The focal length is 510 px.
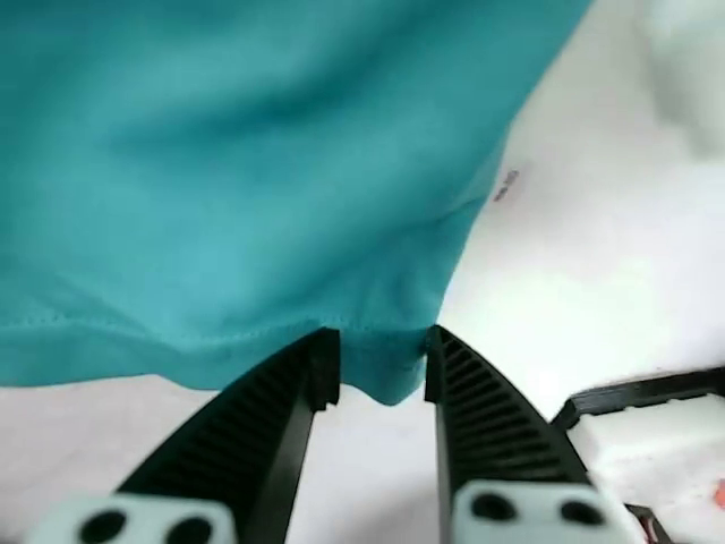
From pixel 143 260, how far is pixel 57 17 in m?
0.050

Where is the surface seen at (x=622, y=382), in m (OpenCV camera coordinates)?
(0.082, 0.035, 0.163)

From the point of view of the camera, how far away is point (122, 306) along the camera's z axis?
0.399ft

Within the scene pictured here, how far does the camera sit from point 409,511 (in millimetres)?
188

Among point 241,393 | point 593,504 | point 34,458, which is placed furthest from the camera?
point 34,458

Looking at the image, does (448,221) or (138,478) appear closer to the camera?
(138,478)

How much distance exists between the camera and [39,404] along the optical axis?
14.0 cm

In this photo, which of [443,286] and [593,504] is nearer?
[593,504]

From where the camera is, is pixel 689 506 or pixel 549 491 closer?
pixel 549 491

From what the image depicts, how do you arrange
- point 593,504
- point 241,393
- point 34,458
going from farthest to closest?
point 34,458 > point 241,393 > point 593,504

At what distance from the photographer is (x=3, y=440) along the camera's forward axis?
146 mm

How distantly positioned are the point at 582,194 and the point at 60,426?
15.3cm

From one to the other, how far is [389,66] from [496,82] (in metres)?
0.022

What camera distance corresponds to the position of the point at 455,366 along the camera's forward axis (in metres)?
0.112

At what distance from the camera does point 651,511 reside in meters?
0.180

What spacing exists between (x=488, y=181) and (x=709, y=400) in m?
0.120

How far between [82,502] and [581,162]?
0.382 feet

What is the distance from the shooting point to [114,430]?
14.8 centimetres

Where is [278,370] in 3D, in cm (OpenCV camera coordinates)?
(-1.9, 2.2, 11.2)

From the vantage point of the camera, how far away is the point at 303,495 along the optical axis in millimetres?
175

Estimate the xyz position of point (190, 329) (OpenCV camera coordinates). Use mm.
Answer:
(-42, 14, 127)

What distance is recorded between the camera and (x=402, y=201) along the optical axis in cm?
11.5

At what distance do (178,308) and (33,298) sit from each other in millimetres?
32
